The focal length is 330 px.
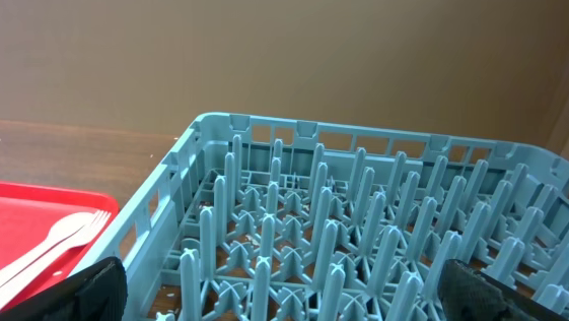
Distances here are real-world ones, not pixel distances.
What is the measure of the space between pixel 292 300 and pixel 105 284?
238 mm

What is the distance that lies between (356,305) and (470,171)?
0.990ft

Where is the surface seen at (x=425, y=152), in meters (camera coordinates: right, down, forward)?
(0.202, -0.011, 0.472)

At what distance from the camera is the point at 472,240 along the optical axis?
361mm

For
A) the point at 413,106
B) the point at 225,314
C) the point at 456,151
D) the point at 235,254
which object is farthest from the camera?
the point at 413,106

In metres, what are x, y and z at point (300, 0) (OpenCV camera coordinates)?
(0.026, -0.255, 0.517)

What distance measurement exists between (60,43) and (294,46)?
15.79 inches

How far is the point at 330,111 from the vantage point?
1.957 ft

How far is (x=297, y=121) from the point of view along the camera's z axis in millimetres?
457

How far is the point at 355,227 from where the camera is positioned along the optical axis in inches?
15.88

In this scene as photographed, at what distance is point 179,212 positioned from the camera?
14.20 inches

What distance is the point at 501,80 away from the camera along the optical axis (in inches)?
22.27

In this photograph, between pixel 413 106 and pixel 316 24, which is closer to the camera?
pixel 316 24

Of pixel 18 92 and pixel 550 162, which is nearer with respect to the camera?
pixel 550 162

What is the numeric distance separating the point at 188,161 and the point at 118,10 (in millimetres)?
326

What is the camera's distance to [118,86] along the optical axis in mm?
584

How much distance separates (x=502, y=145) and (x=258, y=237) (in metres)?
0.376

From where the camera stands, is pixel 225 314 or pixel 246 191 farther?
pixel 246 191

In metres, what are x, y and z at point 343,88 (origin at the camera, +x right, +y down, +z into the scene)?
(0.104, -0.126, 0.578)

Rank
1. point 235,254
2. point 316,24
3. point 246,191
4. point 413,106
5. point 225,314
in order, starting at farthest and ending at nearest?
point 413,106 → point 316,24 → point 246,191 → point 235,254 → point 225,314

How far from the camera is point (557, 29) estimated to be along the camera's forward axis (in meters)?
0.528

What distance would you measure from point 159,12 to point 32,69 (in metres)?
0.260

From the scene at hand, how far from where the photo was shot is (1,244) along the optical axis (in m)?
0.338
